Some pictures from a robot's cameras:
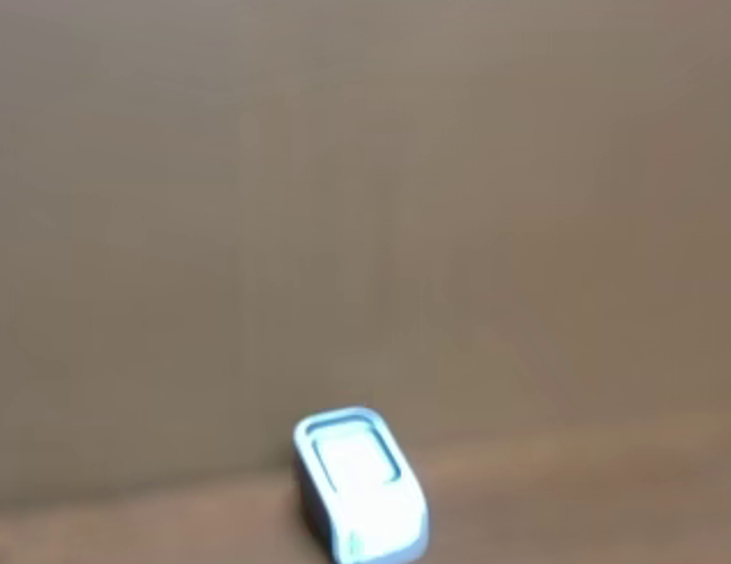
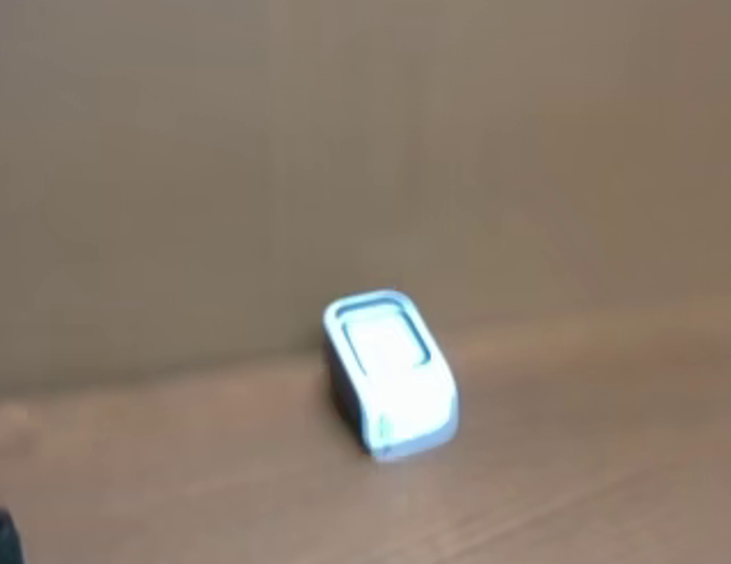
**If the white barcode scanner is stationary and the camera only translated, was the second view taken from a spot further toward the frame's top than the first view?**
no

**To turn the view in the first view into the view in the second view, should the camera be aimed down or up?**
down

